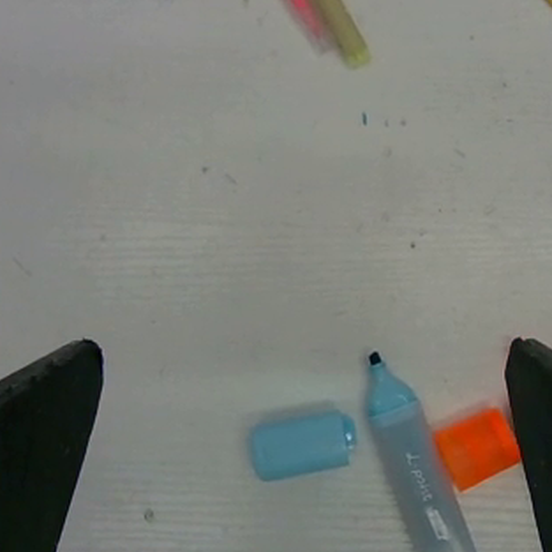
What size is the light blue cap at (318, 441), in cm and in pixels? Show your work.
True size ≈ 4.5 cm
Edge pixels: (252, 454), (356, 435)
Apparent size = √((356 - 252)² + (454 - 435)²) = 106 px
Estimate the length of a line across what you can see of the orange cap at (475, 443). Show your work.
True size ≈ 2.5 cm
Edge pixels: (464, 421), (491, 474)
Apparent size = √((491 - 464)² + (474 - 421)²) = 59 px
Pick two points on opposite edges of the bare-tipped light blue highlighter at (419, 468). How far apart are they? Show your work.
True size ≈ 2.4 cm
Edge pixels: (389, 480), (440, 461)
Apparent size = √((440 - 389)² + (480 - 461)²) = 54 px
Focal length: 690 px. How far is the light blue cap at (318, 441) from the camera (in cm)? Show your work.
Depth = focal length · true size / apparent size = 690 · 4.5 / 106 = 29.3 cm
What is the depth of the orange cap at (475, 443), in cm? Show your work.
Depth = focal length · true size / apparent size = 690 · 2.5 / 59 = 29.2 cm
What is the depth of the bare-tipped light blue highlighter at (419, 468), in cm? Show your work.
Depth = focal length · true size / apparent size = 690 · 2.4 / 54 = 30.7 cm
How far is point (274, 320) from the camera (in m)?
0.308
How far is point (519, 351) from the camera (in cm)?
14.3
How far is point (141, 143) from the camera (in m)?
0.316
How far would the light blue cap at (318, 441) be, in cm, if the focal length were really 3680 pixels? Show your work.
Depth = focal length · true size / apparent size = 3680 · 4.5 / 106 = 156.2 cm
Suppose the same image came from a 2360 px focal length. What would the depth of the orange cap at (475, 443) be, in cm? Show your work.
Depth = focal length · true size / apparent size = 2360 · 2.5 / 59 = 100.0 cm
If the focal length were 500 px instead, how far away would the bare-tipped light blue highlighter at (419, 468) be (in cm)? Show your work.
Depth = focal length · true size / apparent size = 500 · 2.4 / 54 = 22.2 cm
